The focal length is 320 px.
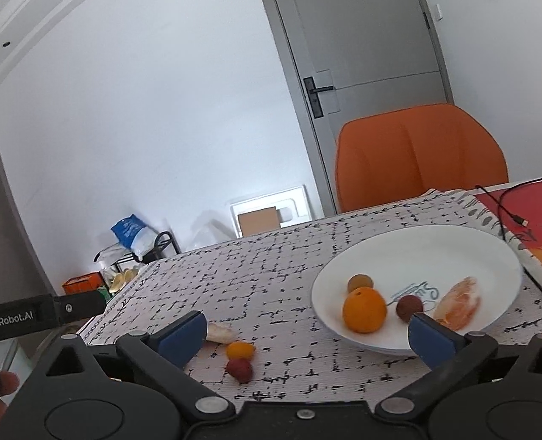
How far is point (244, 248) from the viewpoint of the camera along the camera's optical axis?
0.572 meters

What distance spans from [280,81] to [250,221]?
0.821 meters

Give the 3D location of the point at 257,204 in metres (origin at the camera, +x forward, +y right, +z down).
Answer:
(1.857, -0.080, -0.090)

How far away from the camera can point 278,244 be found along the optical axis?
1.750 feet

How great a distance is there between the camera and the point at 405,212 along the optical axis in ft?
1.606

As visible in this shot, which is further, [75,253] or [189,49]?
[75,253]

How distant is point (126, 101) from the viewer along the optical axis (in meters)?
1.811

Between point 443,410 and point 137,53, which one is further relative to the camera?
point 137,53

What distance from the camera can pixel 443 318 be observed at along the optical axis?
0.218 metres

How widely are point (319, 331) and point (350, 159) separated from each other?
54.3cm

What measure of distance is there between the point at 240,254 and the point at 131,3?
6.643 ft

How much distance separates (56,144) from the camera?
1992mm

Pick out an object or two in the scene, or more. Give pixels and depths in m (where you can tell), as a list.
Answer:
- small orange fruit (240, 349): 0.281 m
- dark red lychee (409, 308)
- small brown fruit (359, 283)
- white plate (458, 247): 0.301 m

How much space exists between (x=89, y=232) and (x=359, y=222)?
230.7cm

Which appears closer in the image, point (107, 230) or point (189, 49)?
point (189, 49)

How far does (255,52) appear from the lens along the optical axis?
1.589 meters

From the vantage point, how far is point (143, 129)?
1.856 m

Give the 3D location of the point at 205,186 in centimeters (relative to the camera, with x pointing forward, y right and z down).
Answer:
(190.8, -40.1, -20.3)
